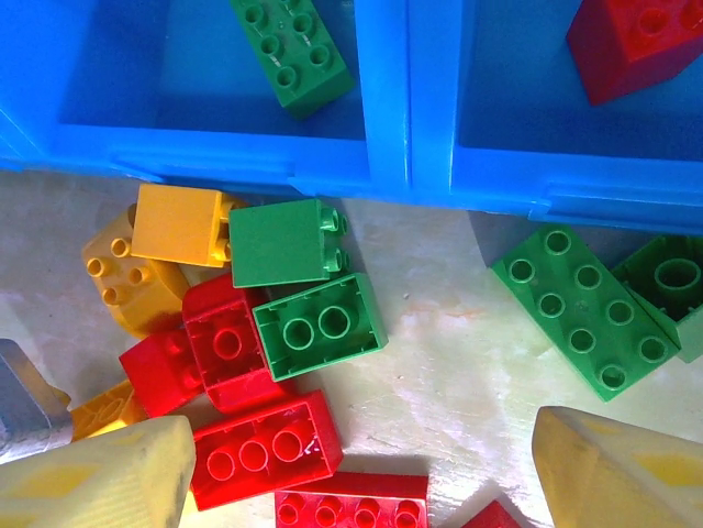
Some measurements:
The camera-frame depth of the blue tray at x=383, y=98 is 11 cm.
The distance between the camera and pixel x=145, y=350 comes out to 18 cm.
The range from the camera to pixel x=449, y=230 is 18 cm.
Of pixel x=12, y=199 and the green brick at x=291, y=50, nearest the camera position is the green brick at x=291, y=50.
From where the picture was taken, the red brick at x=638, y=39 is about 13 cm away.
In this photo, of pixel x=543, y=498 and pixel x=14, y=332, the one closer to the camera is pixel x=543, y=498.
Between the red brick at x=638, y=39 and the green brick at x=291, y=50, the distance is 13 cm.
